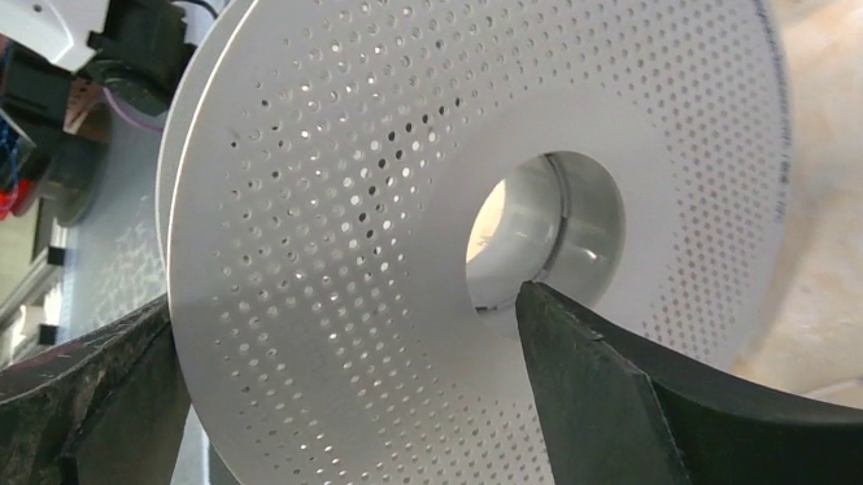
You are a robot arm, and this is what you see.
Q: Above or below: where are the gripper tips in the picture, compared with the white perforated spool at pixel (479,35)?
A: The gripper tips appear below the white perforated spool at pixel (479,35) in the picture.
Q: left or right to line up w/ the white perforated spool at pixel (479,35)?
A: Right, that's it.
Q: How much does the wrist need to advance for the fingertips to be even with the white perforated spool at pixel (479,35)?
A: Something like 29 mm.
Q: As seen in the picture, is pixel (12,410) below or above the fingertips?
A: In the picture, pixel (12,410) is below the fingertips.
